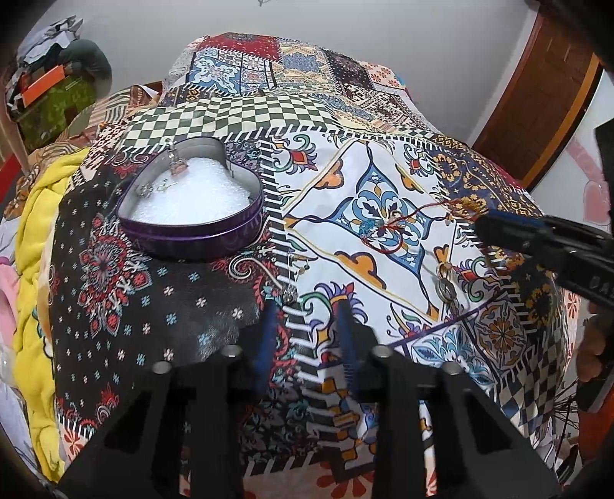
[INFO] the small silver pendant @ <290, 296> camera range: 14.0 centimetres
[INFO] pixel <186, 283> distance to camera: 12.9 centimetres
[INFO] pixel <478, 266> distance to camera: 18.4 centimetres
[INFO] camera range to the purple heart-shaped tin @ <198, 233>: 12.4 centimetres
